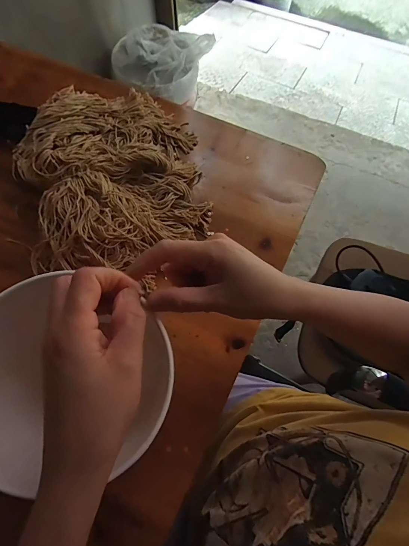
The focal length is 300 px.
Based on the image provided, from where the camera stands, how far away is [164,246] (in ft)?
0.74

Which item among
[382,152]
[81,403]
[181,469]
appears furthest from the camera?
[382,152]

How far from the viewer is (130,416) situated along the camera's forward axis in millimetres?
179

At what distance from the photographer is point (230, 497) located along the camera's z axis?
12.51 inches

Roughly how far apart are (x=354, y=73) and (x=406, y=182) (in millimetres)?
1070

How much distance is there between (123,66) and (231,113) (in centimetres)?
62.7

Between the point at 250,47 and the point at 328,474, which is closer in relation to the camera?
the point at 328,474

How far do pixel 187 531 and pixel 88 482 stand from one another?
0.38 meters

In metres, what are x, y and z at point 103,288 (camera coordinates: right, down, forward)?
(-0.069, 0.011, 0.204)

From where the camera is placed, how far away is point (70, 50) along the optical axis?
93.2 centimetres

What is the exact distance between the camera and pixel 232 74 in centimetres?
168.8

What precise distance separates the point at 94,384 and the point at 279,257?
304 mm

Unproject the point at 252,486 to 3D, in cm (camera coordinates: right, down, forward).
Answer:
(5.0, 22.0, 30.8)

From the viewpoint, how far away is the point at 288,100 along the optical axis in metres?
1.62

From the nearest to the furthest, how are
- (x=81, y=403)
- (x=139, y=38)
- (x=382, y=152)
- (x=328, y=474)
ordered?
1. (x=81, y=403)
2. (x=328, y=474)
3. (x=139, y=38)
4. (x=382, y=152)

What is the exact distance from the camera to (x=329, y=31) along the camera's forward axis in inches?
80.13

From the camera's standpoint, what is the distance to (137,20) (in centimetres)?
116.8

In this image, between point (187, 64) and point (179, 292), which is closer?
point (179, 292)

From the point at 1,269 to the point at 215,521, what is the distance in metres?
0.40

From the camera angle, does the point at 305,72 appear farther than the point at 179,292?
Yes

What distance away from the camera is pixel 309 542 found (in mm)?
207

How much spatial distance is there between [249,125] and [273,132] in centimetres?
12.0

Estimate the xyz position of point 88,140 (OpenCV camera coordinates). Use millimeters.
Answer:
(-161, -184, 414)
